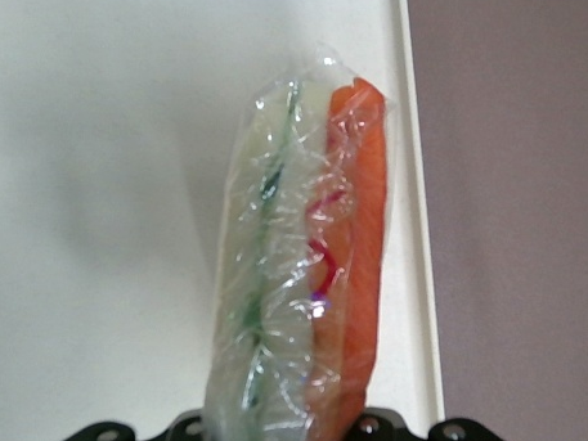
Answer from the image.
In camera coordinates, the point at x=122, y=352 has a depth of 23cm.
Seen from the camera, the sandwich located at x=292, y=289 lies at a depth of 12cm.
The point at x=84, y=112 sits 22cm from the camera.
